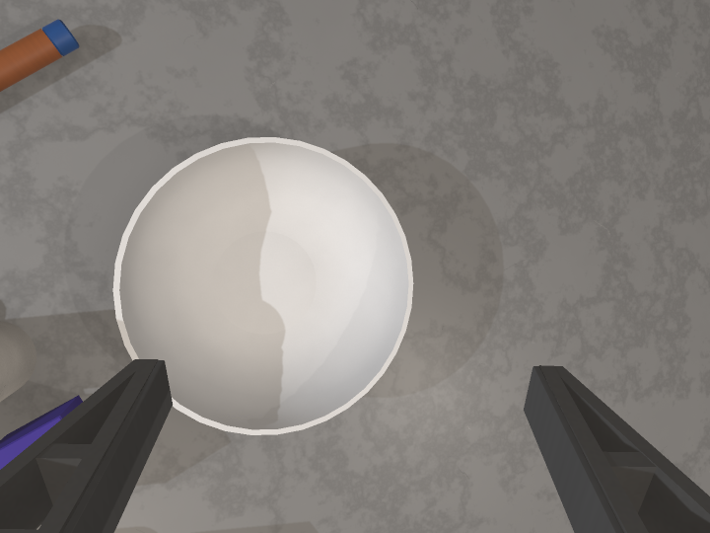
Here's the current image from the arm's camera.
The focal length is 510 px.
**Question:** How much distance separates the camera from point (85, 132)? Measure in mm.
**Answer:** 296 millimetres

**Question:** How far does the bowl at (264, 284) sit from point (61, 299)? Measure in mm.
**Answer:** 116 millimetres

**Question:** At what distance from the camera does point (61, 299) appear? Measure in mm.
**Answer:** 294 millimetres

